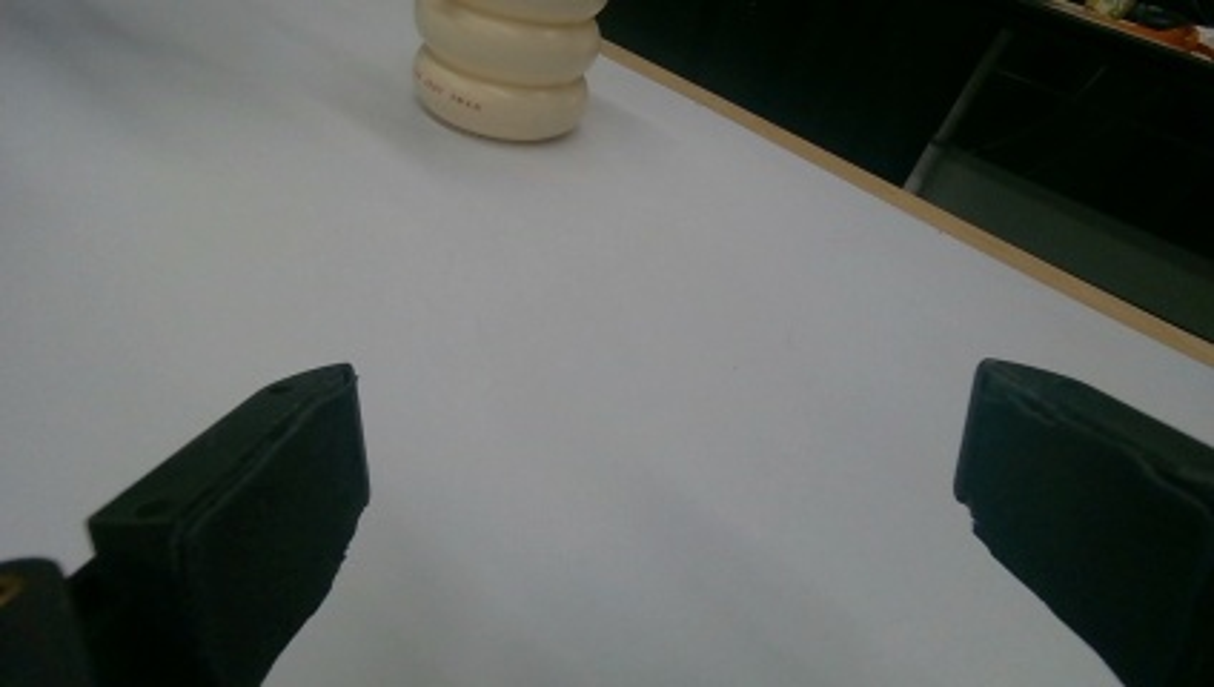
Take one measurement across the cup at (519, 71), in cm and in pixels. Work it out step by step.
Real size ≈ 9.7 cm
Endpoints: (413, 71), (588, 71)
Size in pixels = 588 - 413 = 175 px
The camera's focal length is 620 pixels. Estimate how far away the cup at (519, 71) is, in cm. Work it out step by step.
Depth = focal length * real size / size in pixels = 620 * 9.7 / 175 = 34.4 cm
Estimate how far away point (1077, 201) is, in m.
1.461
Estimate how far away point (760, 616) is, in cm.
17.3
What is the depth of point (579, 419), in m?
0.212
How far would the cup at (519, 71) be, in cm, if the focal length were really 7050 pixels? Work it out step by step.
Depth = focal length * real size / size in pixels = 7050 * 9.7 / 175 = 390.8 cm
